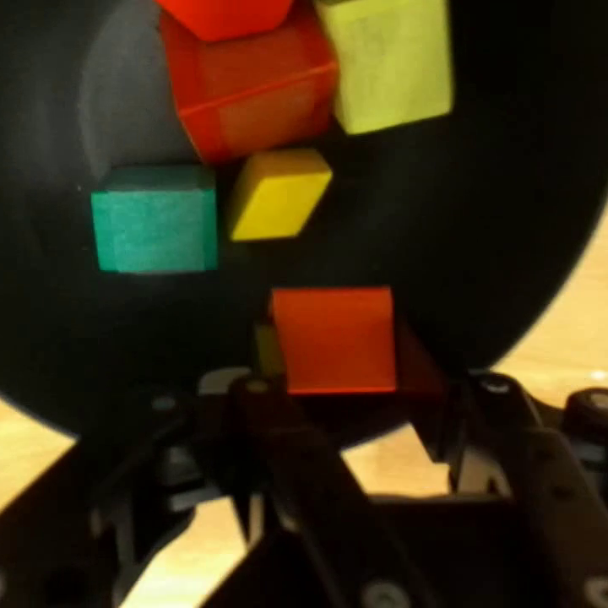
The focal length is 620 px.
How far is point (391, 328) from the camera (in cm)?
16.2
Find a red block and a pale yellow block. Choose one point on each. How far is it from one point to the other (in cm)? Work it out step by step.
Red block: pixel (336, 342), depth ~ 16.1 cm
Pale yellow block: pixel (396, 68), depth ~ 14.6 cm
Offset in the image plane ~ 6.6 cm
Depth offset = 16.1 - 14.6 = 1.5 cm
Total distance = sqrt(offset in the image plane**2 + depth offset**2) = sqrt(6.6**2 + 1.5**2) = 6.8 cm
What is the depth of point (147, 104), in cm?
18.8
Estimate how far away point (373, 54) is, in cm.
14.5
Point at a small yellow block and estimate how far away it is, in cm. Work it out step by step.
Pixel: (281, 195)
Edges: (276, 151), (282, 237)
Size in pixels = sqrt((282 - 276)**2 + (237 - 151)**2) = 86 px
Physical size ~ 2.5 cm
Distance = focal length * physical size / size in pixels = 620 * 2.5 / 86 = 18.0 cm
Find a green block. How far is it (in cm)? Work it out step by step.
Pixel: (154, 228)
Edges: (92, 221), (217, 217)
Size in pixels = sqrt((217 - 92)**2 + (221 - 217)**2) = 125 px
Physical size ~ 3.3 cm
Distance = focal length * physical size / size in pixels = 620 * 3.3 / 125 = 16.4 cm
